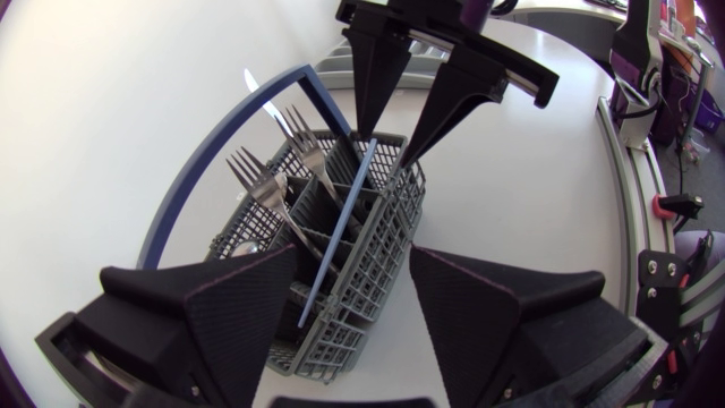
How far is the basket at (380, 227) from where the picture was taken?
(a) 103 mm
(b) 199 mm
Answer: b
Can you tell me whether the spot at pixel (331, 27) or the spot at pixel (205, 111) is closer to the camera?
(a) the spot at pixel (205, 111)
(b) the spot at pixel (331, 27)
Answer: a
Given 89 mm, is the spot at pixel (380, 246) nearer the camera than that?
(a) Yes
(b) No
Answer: b
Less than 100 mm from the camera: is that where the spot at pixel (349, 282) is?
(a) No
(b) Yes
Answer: a
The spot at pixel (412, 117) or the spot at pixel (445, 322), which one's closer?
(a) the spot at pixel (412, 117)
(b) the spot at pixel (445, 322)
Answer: b
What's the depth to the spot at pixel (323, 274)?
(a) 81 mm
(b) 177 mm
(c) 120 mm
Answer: b
